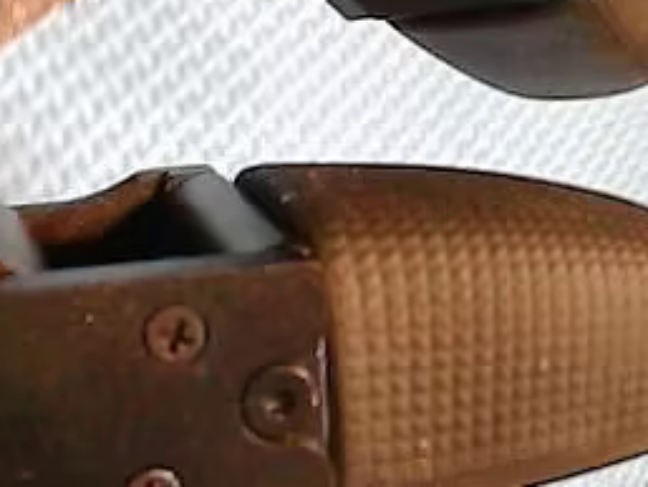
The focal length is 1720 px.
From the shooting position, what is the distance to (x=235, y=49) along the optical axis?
0.26 m

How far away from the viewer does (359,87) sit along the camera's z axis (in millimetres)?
285

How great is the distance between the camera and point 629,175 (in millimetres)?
362

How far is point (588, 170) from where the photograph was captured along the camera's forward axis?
347 millimetres

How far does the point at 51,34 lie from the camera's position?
0.23m

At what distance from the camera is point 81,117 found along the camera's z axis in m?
0.23

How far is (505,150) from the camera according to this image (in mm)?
321

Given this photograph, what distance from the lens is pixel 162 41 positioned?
0.25 meters

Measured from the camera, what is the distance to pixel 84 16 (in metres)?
0.23
